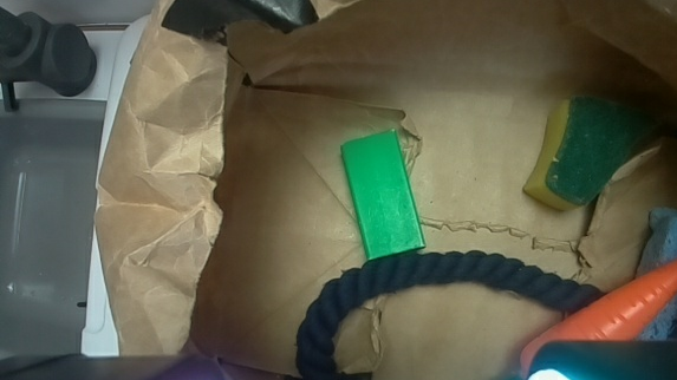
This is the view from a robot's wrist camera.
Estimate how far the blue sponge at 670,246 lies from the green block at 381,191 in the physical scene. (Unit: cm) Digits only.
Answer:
14.1
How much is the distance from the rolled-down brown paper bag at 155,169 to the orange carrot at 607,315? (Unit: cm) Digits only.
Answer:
19.2
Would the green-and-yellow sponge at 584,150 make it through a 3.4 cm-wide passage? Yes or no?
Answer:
no
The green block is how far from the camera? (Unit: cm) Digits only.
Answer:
19.3
